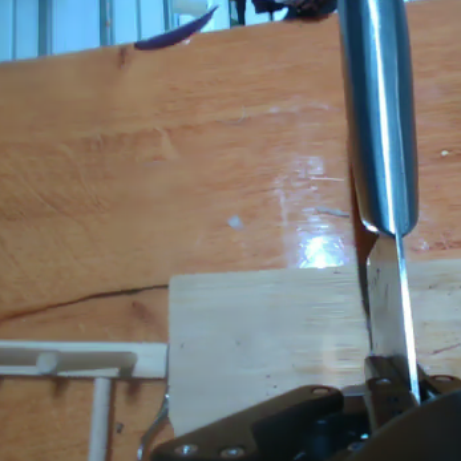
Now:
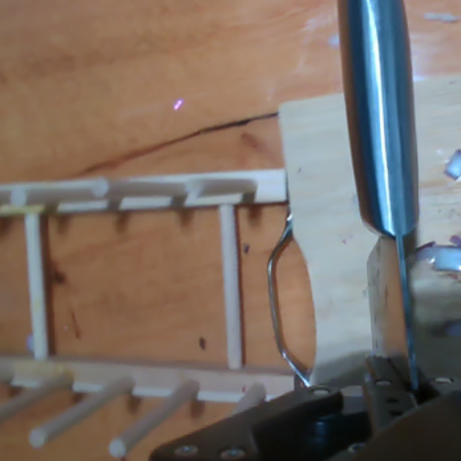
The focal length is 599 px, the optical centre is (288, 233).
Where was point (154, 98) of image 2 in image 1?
[49, 260]
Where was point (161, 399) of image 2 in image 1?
out of view
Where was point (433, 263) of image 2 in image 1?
hidden
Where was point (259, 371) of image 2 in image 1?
out of view
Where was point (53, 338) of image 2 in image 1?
out of view
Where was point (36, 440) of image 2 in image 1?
out of view
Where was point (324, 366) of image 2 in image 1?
out of view
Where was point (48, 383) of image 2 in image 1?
out of view
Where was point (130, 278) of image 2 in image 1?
out of view
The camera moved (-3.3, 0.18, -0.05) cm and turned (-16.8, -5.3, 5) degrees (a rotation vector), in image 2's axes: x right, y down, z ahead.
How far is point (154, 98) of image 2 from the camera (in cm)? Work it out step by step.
In image 1: (49, 260)
Lens distortion: small
Without the rotation = (49, 260) rotated by (16.8, 5.3, -5) degrees = (102, 102)
Shift in x = 102 - 154 = -52 px
Pixels from centre = 102 - 288 = -186 px
Depth = (focal length * move right - pixels from centre * move ahead) / shift = (599 * (-3.3) - (-186) * (-0.05)) / (-52) = (-1976.7 - 9.3) / (-52) = -1986 / (-52) = 38.2 cm
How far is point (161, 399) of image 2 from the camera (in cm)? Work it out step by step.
In image 1: out of view, so can't triangulate
Depth by eye: about 39.2 cm
